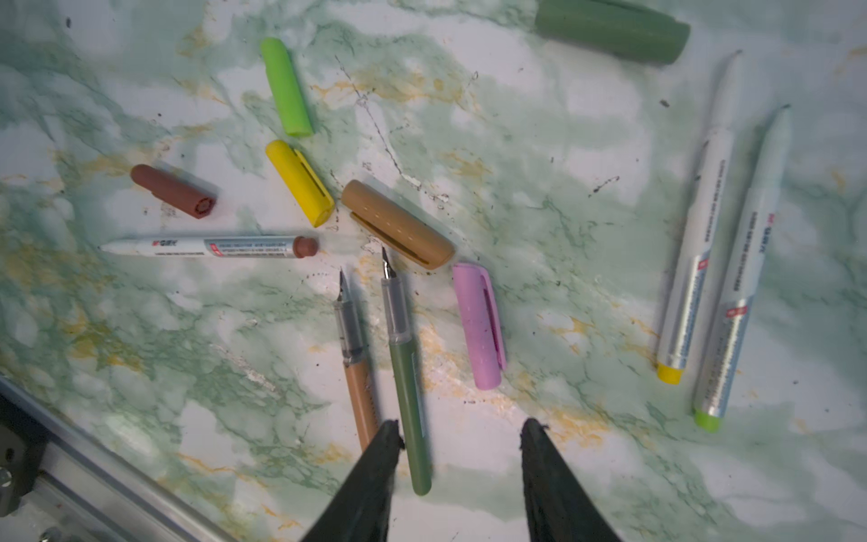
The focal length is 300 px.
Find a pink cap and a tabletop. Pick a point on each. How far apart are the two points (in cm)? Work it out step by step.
Pink cap: at (479, 326), depth ≈ 14.0 cm
Tabletop: at (562, 140), depth ≈ 13.5 cm
Difference in the image plane ≈ 8.7 cm
Depth difference = 14.0 - 13.5 = 0.5 cm
Distance = √(difference in the image plane² + depth difference²) = √(8.7² + 0.5²) = 8.7 cm
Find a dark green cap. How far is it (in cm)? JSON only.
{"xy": [610, 30], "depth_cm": 11.9}
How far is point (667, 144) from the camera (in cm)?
13.0
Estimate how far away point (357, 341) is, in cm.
15.3
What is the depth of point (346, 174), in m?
0.151
